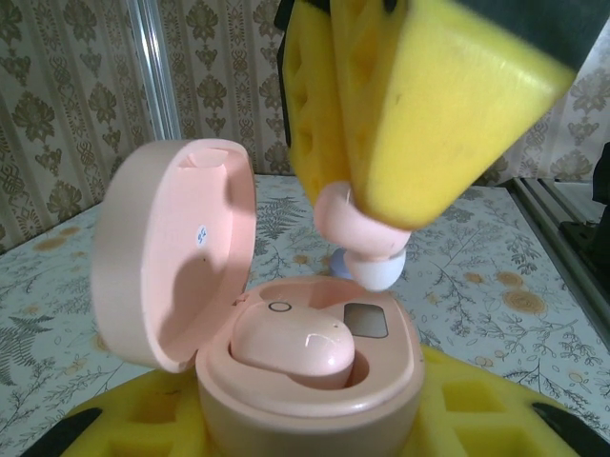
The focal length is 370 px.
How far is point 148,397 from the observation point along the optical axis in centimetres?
6.6

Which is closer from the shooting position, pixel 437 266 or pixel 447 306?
pixel 447 306

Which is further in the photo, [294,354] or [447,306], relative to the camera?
[447,306]

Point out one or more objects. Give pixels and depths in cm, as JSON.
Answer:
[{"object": "open pink case", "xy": [315, 394], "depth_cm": 5.0}]

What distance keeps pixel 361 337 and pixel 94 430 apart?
45 mm

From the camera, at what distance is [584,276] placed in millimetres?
409

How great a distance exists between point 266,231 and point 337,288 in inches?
17.76

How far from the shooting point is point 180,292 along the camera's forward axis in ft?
0.24

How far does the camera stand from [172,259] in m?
0.07

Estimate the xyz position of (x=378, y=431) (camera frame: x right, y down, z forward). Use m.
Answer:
(0.010, 0.028, 0.050)

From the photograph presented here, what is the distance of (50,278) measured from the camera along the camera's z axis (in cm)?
44.5

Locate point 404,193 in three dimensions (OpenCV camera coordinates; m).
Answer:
(0.018, -0.006, 0.068)

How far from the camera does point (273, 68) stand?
0.73 metres

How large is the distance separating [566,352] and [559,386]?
0.04m

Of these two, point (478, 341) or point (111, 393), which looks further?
point (478, 341)

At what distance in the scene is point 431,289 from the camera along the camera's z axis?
0.40m

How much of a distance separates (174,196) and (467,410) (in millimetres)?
66

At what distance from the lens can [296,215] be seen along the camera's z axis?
0.59 m
